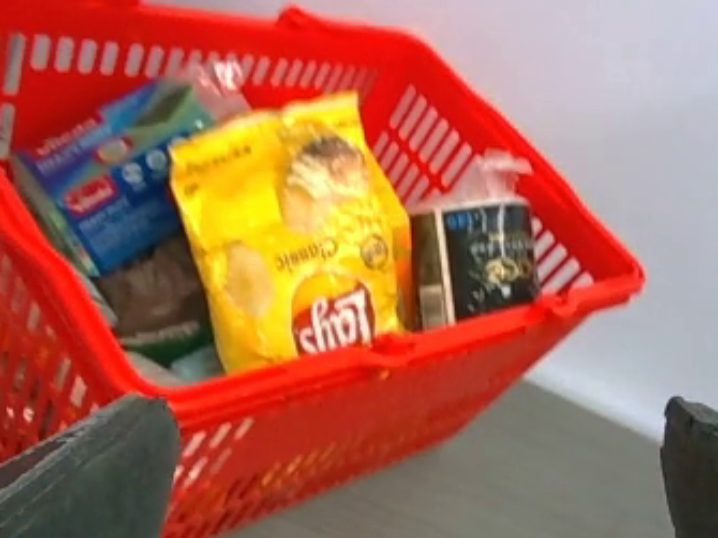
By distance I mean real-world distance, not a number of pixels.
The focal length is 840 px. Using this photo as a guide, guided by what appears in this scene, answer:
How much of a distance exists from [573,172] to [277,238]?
0.359 m

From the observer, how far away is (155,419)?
14.4 centimetres

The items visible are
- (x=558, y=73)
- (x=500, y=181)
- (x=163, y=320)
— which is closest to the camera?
(x=163, y=320)

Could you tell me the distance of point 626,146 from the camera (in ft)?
2.564

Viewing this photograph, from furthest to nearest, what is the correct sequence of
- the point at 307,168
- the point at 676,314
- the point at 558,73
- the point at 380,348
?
the point at 676,314 > the point at 558,73 > the point at 307,168 > the point at 380,348

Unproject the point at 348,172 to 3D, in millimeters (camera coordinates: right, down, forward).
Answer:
(-6, -67, 601)

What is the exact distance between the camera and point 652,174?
792mm

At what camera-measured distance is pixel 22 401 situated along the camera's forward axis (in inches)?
17.25

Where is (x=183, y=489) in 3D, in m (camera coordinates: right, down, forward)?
(-0.091, 0.116, 0.443)

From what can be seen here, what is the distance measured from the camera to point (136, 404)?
141mm

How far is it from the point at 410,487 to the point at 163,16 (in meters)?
0.405

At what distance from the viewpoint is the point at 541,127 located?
30.80 inches

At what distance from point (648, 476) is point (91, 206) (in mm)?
625

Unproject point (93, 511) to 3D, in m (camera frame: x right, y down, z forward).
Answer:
(-0.036, 0.033, 0.115)

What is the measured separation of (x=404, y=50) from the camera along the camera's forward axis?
747mm

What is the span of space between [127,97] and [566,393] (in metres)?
0.558

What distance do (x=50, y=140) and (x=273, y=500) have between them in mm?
275

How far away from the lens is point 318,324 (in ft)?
1.900

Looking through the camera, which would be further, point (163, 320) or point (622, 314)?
point (622, 314)

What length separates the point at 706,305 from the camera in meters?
0.862

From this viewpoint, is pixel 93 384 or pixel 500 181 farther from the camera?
pixel 500 181

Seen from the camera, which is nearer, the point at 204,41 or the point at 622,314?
the point at 204,41

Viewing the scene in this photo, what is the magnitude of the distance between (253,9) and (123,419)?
671 millimetres
